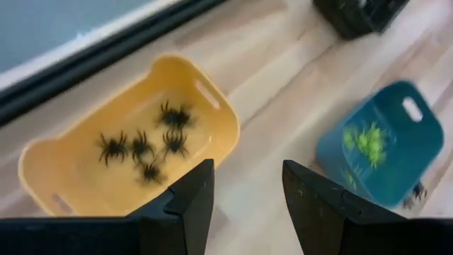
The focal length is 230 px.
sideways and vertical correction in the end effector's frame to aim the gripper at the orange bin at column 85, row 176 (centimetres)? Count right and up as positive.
[-14.0, -5.5]
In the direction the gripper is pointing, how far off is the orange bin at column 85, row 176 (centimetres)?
8.1
